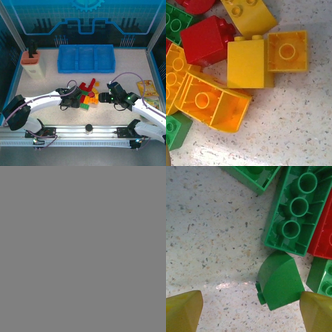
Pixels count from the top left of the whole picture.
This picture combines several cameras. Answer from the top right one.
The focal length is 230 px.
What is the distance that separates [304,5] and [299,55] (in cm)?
5.1

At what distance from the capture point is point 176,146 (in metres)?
0.225

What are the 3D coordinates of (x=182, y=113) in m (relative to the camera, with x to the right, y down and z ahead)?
(-0.068, 0.031, 0.235)

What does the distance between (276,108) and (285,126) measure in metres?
0.016

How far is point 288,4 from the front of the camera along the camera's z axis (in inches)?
7.85

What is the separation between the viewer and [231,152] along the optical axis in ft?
0.704

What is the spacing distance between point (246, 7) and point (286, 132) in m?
0.114

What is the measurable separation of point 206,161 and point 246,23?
0.451ft

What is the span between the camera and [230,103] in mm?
183

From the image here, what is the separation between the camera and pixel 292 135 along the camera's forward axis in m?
0.195

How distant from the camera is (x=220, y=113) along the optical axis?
0.179 metres

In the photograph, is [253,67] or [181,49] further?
[181,49]

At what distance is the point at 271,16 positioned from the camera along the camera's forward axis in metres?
0.192

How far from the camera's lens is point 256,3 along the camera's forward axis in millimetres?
189

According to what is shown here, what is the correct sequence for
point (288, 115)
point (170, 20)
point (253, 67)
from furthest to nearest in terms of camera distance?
point (170, 20) → point (288, 115) → point (253, 67)

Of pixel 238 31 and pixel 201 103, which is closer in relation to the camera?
pixel 201 103

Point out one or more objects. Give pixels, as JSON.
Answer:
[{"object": "see-through orange brick", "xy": [211, 103]}]

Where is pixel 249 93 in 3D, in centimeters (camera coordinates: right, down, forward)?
(0.1, 1.0, 20.6)
